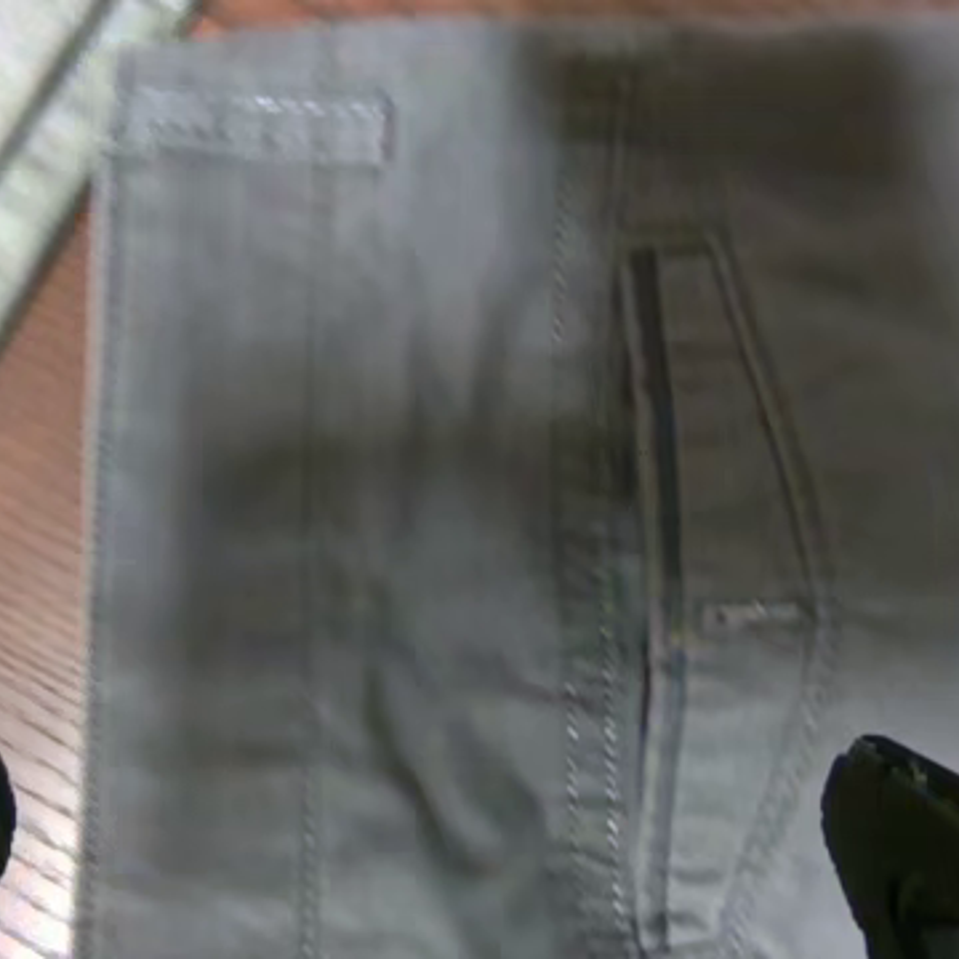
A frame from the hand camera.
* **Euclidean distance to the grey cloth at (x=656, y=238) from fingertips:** 13.1 cm
